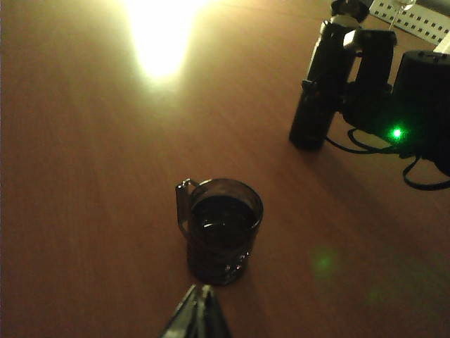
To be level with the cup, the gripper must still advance 22.0 cm.
